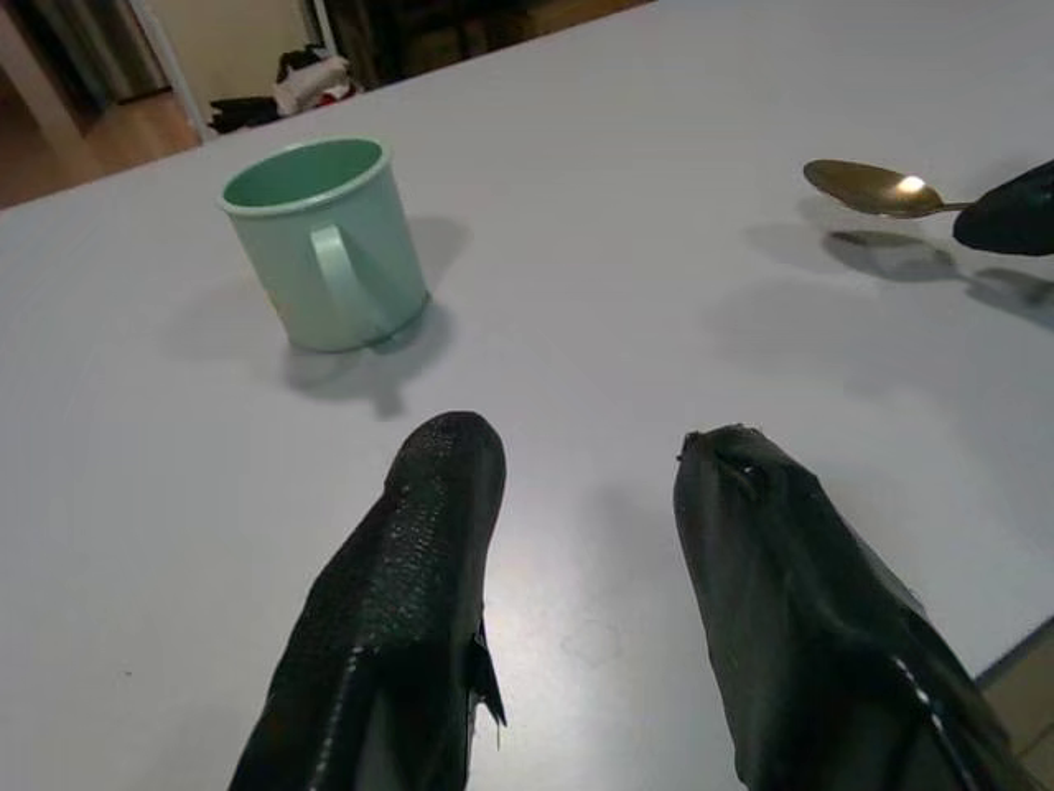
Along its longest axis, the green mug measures 4.3 in.
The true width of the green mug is 2.9 in.
